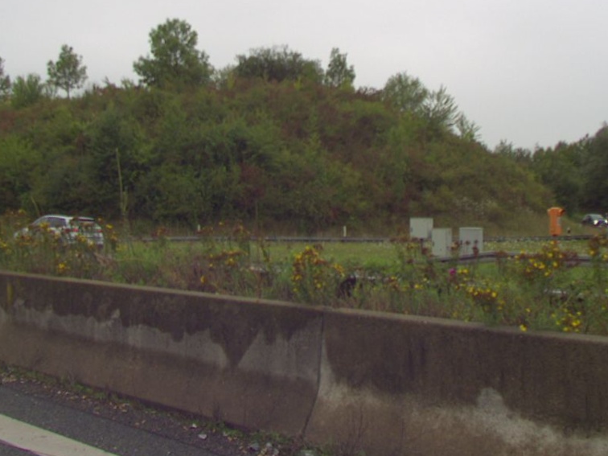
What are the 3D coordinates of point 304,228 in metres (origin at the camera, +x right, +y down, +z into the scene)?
(-0.08, -0.02, 57.59)

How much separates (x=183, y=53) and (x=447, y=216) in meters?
29.3

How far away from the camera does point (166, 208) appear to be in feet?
188

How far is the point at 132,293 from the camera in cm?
600

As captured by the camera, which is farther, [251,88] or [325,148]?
[251,88]

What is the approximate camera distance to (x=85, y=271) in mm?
7183

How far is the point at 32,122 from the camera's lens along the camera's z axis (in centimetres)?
6971

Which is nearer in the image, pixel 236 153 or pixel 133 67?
pixel 236 153

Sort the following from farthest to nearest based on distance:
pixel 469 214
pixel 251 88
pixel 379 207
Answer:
pixel 251 88, pixel 469 214, pixel 379 207

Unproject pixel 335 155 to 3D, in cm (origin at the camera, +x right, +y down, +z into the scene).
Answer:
(261, -598, 6810)

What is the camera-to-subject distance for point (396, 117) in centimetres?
7583

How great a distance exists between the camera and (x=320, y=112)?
230ft

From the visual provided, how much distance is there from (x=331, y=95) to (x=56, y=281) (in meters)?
72.3

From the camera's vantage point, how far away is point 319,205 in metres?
57.6

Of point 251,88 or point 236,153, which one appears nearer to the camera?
point 236,153

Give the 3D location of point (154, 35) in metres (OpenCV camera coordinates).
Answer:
(-14.51, -17.98, 75.74)

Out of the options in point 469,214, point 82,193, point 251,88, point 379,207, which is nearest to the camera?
point 82,193

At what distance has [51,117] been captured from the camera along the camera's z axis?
6359 centimetres

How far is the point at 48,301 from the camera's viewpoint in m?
6.77

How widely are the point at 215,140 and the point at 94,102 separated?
19981mm

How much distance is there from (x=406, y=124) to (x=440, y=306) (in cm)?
6595

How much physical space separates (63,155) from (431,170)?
96.4 feet

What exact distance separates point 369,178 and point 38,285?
187 ft
